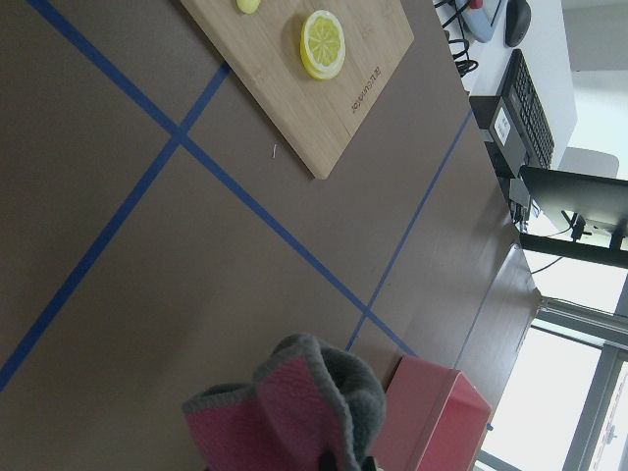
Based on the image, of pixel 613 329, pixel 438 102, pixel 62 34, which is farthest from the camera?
pixel 613 329

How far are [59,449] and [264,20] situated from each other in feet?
1.34

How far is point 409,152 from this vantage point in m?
0.66

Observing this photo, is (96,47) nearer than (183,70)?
Yes

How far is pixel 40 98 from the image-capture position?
31.3cm

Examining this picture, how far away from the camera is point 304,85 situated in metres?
0.47

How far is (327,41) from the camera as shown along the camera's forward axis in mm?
450

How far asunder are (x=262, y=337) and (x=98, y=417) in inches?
7.31

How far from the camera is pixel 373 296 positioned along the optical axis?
2.224 ft

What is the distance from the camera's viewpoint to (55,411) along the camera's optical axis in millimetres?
366

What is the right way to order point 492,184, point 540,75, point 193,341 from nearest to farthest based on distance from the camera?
1. point 193,341
2. point 492,184
3. point 540,75

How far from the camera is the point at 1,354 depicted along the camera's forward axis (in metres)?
0.33

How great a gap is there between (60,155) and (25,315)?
120mm

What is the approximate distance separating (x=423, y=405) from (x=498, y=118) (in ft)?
1.97

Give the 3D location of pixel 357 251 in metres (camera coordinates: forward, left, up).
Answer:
(0.625, -0.059, -0.019)

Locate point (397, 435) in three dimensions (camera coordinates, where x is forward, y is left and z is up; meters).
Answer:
(0.705, -0.129, -0.304)

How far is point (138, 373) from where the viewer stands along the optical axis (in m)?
0.41

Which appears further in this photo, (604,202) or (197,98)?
(604,202)

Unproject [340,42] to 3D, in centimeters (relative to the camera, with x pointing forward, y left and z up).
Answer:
(46.2, -2.6, 19.8)

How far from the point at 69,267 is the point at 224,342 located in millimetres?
184

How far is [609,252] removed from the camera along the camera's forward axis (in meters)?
1.04

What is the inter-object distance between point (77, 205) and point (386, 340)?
52.3 centimetres

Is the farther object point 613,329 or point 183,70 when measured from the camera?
point 613,329
